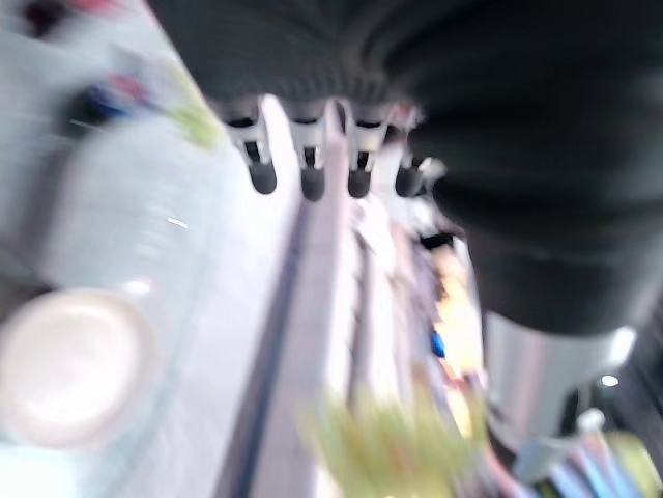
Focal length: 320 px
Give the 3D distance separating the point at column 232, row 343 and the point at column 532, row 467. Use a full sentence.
Measured in 3D, the distance from the point at column 232, row 343 to the point at column 532, row 467 is 21.3 inches.

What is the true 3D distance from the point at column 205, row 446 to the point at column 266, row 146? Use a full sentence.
The distance from the point at column 205, row 446 to the point at column 266, row 146 is 21.4 inches.

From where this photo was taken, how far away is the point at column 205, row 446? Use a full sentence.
The camera's distance to the point at column 205, row 446 comes out to 21.3 inches.

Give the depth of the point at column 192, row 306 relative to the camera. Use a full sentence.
The camera is separated from the point at column 192, row 306 by 21.5 inches.

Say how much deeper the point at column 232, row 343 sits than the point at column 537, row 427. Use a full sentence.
How much farther the point at column 232, row 343 is than the point at column 537, row 427 from the camera: 19.0 inches.

